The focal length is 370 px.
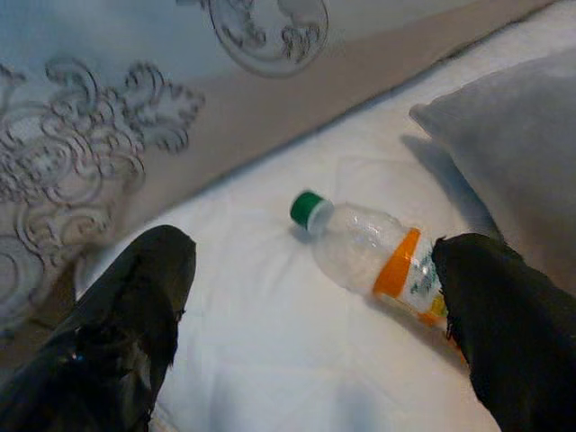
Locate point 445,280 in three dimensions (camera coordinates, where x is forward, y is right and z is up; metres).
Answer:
(0.098, 0.042, -0.018)

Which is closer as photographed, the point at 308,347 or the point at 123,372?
the point at 123,372

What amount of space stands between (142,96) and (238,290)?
0.527ft

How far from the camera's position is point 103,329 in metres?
0.061

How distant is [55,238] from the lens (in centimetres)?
26.3

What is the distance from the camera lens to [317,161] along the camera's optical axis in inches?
14.91

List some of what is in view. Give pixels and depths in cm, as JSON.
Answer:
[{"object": "plastic bottle", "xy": [369, 247], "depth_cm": 28.0}]

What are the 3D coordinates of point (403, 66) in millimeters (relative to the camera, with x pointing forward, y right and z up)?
(446, 139, 178)

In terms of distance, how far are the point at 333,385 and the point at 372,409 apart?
2.9cm

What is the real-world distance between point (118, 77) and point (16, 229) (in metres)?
0.122

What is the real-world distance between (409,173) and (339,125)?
9.6 centimetres

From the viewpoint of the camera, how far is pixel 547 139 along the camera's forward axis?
25.7 centimetres

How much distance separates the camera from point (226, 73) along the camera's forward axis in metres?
0.287

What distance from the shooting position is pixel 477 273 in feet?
0.270

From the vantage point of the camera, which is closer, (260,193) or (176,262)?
(176,262)

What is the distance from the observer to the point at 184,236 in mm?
100

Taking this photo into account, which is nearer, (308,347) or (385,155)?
(308,347)

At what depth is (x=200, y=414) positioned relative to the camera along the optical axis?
253mm
